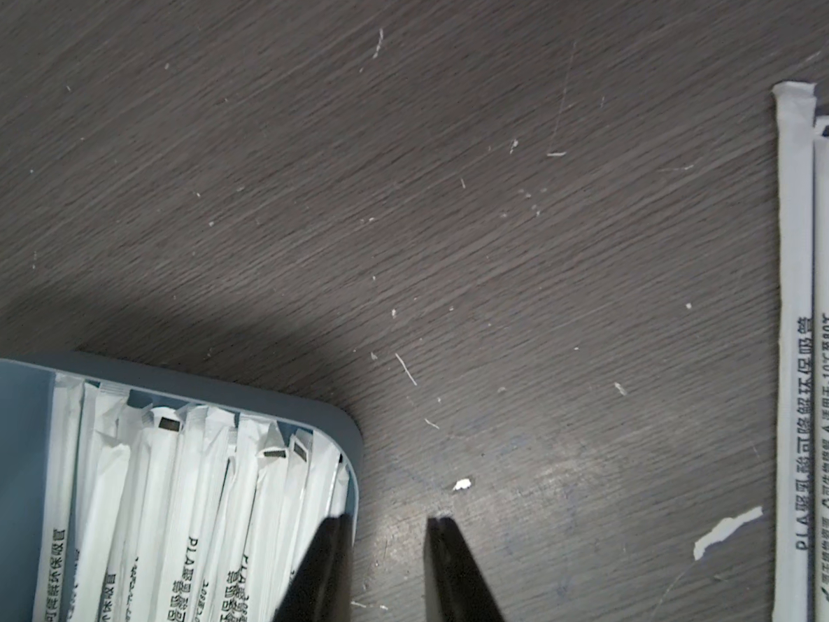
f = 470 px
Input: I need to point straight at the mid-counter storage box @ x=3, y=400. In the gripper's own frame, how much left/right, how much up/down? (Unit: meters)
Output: left by 0.185 meters; down by 0.059 meters
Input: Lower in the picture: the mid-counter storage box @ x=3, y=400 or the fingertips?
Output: the fingertips
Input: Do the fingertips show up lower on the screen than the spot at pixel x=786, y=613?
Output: no
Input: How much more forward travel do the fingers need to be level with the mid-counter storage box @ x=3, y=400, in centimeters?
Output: about 10.4 centimeters
